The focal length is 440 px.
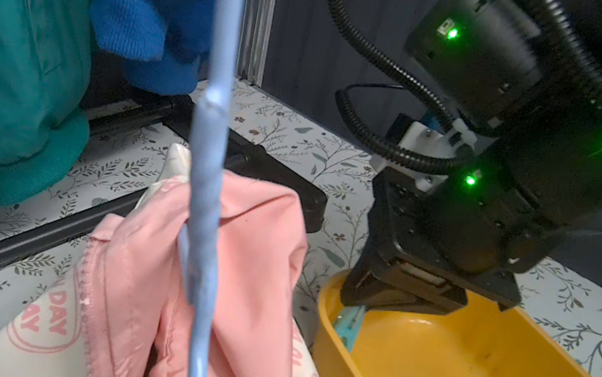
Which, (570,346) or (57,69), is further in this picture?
(570,346)

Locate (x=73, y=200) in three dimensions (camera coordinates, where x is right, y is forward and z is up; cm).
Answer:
(-25.8, 45.9, -1.0)

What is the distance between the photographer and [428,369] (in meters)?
0.400

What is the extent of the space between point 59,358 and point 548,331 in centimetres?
46.0

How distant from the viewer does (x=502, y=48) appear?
0.746ft

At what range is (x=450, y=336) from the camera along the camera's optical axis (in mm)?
429

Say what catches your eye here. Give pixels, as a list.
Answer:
- light blue wire hanger [209,189]

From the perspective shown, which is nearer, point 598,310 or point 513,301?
point 513,301

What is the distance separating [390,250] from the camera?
28.1cm

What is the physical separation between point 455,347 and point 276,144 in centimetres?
35.0

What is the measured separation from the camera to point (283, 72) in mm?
854

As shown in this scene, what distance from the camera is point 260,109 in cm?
74.4

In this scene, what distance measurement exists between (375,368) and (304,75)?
0.550 m

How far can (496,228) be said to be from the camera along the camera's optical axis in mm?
273

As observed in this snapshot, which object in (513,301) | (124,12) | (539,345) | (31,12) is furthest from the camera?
(539,345)

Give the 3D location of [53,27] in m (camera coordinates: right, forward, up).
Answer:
(-0.163, 0.272, 0.100)

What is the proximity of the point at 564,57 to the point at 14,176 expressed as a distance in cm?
32.0

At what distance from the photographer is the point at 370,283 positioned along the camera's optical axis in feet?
1.076
